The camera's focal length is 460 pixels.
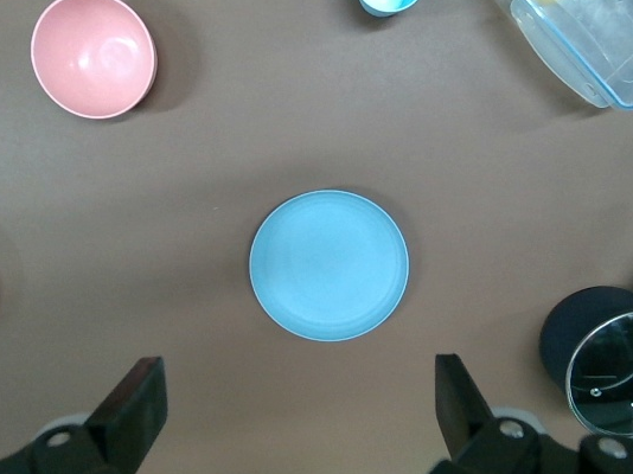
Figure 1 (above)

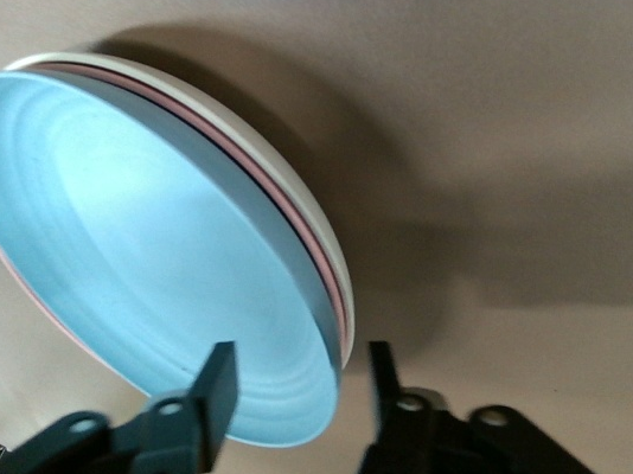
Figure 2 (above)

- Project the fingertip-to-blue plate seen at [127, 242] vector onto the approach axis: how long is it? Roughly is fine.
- Approximately 0.07 m.
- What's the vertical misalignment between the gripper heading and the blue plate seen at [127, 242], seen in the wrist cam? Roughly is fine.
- I'd say 0.03 m up.
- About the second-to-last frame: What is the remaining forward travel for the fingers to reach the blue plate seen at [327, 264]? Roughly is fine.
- Around 0.43 m to go.
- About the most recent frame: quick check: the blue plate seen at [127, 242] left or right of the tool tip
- Looks like left.
